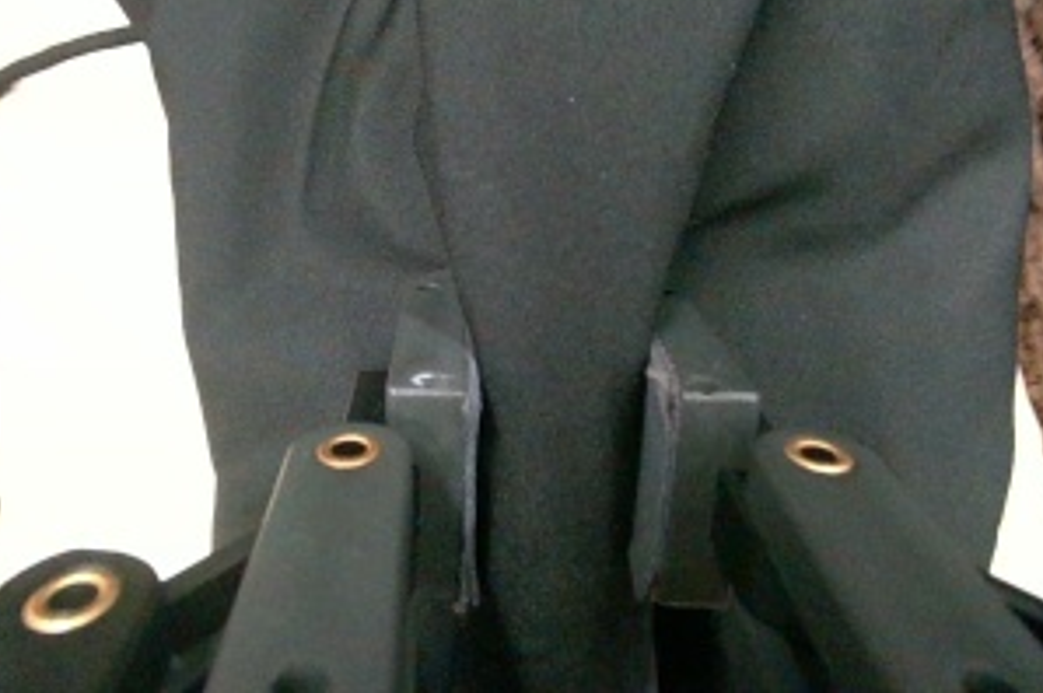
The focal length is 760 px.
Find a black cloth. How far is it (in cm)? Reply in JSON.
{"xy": [600, 78], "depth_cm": 7.8}
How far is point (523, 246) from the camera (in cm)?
7.7
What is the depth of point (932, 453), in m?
0.114
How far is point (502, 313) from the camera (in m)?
0.076
